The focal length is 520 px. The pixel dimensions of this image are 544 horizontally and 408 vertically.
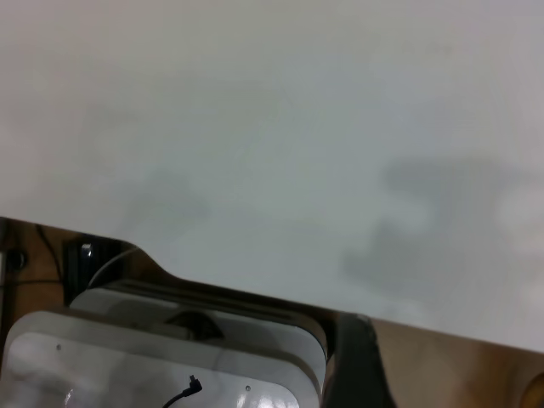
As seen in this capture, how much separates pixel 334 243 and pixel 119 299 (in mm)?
727

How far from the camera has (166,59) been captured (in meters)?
0.463

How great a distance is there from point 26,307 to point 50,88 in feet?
3.525

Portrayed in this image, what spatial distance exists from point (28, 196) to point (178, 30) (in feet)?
0.691

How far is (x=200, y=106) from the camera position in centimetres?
46.2

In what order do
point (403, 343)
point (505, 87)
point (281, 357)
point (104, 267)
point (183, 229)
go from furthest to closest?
point (104, 267), point (403, 343), point (281, 357), point (183, 229), point (505, 87)

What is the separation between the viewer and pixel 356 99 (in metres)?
0.441

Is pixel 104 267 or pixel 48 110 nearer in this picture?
pixel 48 110

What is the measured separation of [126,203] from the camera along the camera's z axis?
18.90 inches

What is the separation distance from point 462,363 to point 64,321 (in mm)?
878

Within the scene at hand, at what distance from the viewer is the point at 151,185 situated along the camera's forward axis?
1.558ft

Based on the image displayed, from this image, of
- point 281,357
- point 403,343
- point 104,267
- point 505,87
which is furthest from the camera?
point 104,267

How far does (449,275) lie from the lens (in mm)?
441

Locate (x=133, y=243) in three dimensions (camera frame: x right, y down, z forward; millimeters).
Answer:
(-124, 32, 482)

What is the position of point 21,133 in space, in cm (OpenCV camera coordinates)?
(-23.1, -7.1, 49.0)

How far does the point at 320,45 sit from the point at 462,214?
186mm

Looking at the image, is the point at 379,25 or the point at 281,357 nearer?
the point at 379,25

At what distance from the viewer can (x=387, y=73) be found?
436 millimetres

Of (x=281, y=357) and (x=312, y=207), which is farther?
(x=281, y=357)

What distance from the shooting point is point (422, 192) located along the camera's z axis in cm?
43.9

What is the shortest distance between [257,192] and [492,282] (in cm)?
21.3

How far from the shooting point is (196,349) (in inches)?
28.93

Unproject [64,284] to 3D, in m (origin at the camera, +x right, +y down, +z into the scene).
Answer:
(-0.513, 0.191, 1.314)
